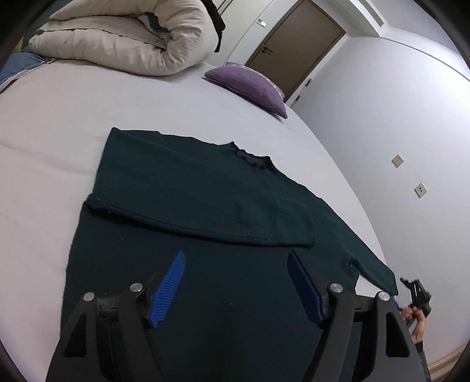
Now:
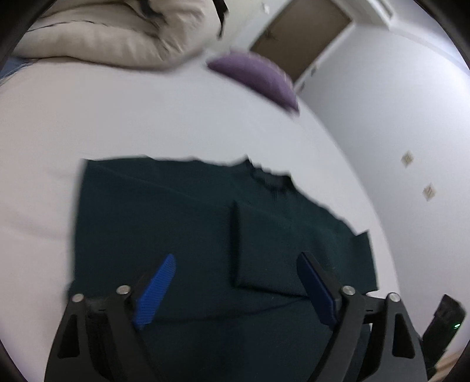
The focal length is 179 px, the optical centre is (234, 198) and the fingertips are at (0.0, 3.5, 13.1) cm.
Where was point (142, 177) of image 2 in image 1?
[153, 142]
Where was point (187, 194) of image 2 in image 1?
[185, 156]
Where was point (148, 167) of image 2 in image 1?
[157, 137]
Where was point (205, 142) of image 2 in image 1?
[201, 130]
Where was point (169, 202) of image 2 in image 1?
[171, 158]
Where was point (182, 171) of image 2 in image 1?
[182, 144]
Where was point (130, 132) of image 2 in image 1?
[144, 117]
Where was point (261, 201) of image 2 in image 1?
[242, 170]
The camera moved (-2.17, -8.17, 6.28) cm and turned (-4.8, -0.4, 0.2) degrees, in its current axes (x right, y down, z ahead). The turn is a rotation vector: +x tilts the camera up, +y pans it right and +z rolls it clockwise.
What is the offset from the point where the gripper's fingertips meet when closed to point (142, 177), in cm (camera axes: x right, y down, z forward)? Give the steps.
Match in image 1: (153, 142)
Lens distortion: too large to triangulate
Depth by eye: about 17.5 cm
Right of the camera: about -10.0 cm
Down from the camera: about -2.3 cm
From the fingertips = (right, down, depth) - fingertips = (-10.0, -2.3, 17.5) - (0.0, 3.5, 13.1) = (-10.0, -5.8, 4.4) cm
Is that point where the fingertips would close? no
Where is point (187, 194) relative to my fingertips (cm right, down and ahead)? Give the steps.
Match in image 1: (185, 156)
Lens distortion: small
With the camera's turn undone = (185, 156) rotated by (4.8, 0.4, -0.2) degrees = (185, 140)
Disparity in y = 140 - 194 = -54 px
Pixels from centre = 140 - 198 = -58 px
Depth = (focal length * move down - pixels from centre * move ahead) / disparity = (179 * (-8.17) - (-58) * 6.28) / (-54) = (-1462.43 - (-364.24)) / (-54) = -1098.19 / (-54) = 20.3 cm
Right of the camera = (x - centre x) * depth / focal length = (187 - 234) * 20.3 / 179 = -5.3 cm
Down from the camera = (y - centre y) * depth / focal length = (194 - 198) * 20.3 / 179 = -0.5 cm
From the fingertips = (right, down, depth) - fingertips = (-5.3, -0.5, 20.3) - (0.0, 3.5, 13.1) = (-5.3, -4.0, 7.2) cm
Is that point where the fingertips would close? no
